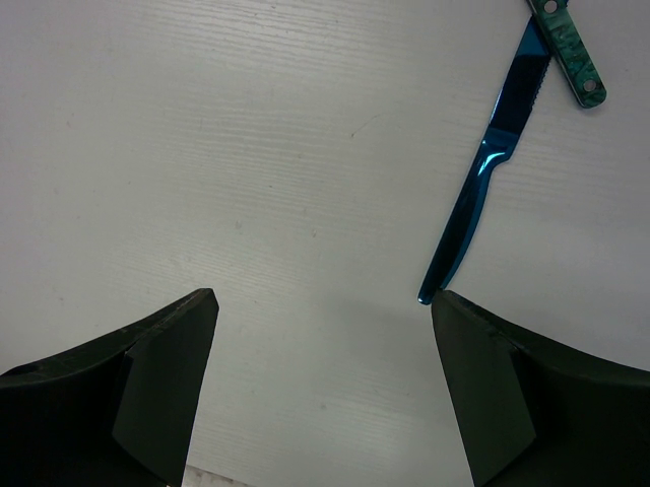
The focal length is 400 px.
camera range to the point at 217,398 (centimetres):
31.1
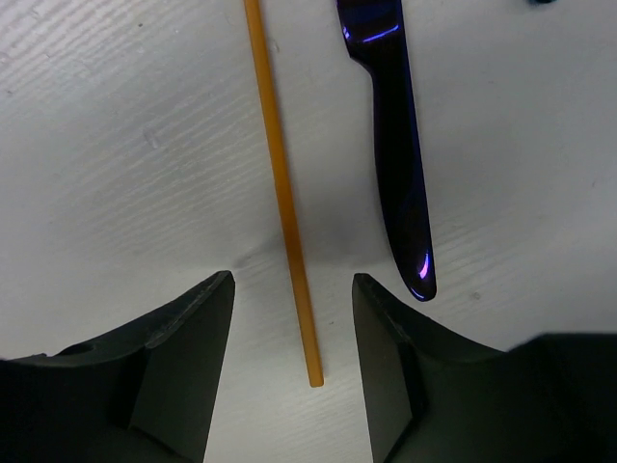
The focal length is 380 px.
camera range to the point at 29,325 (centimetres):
16.3
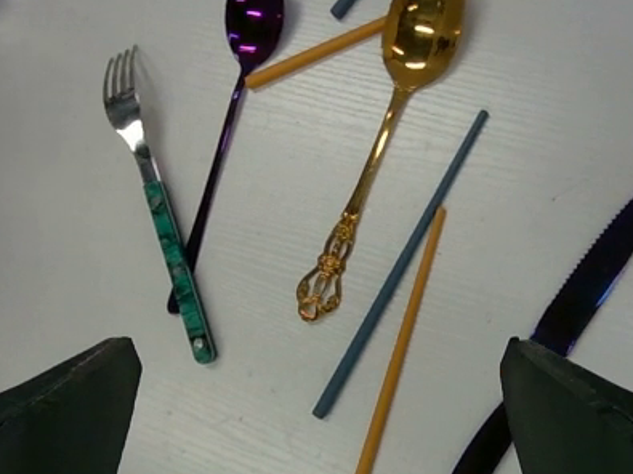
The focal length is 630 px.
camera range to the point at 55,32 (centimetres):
43.8
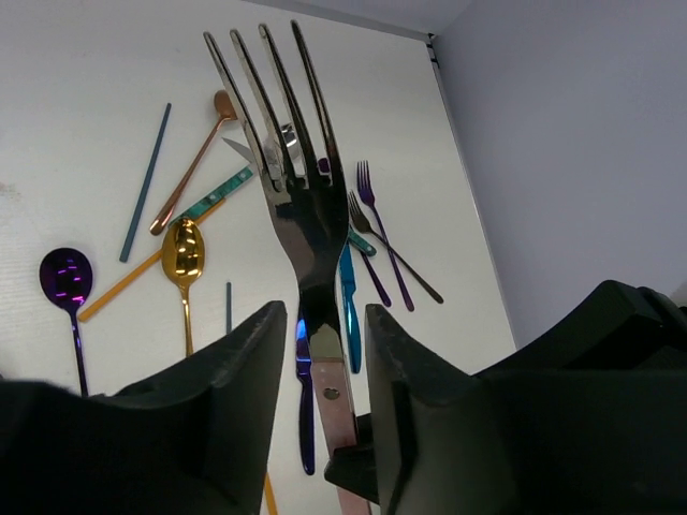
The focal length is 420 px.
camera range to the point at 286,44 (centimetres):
56.8
